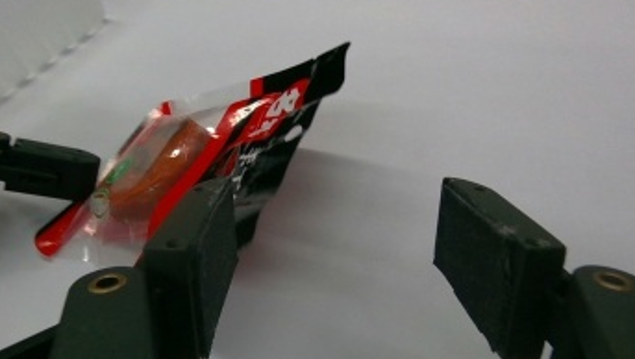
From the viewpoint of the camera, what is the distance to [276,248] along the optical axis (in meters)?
0.18

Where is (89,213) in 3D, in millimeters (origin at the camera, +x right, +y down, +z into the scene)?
(-111, 17, 194)

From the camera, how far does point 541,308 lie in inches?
2.73

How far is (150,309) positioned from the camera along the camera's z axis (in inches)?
2.44

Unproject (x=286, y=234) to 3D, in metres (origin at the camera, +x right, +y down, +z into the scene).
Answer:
(-0.015, 0.026, 0.187)

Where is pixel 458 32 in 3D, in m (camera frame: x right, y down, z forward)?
(0.098, -0.102, 0.284)

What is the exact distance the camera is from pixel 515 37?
0.873 feet

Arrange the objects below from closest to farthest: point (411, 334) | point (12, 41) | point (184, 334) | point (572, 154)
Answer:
point (184, 334) < point (411, 334) < point (572, 154) < point (12, 41)

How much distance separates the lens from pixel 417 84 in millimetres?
249

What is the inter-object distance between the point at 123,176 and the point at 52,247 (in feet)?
0.18

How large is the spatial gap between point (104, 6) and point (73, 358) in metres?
0.48

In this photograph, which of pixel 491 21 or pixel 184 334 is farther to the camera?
pixel 491 21

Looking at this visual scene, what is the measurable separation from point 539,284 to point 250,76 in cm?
25.2

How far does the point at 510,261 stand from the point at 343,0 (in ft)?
1.07

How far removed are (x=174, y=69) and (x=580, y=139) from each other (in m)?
0.27

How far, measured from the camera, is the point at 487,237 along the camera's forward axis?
0.249 feet

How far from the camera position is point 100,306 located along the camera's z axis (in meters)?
0.06

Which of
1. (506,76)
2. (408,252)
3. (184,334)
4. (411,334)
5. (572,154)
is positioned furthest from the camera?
(506,76)

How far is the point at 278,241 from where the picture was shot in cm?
18.5

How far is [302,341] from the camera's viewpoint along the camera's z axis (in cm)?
15.0

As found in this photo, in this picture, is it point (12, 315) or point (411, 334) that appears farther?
point (12, 315)

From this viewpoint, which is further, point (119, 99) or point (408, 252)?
point (119, 99)

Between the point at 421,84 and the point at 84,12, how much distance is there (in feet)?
1.04
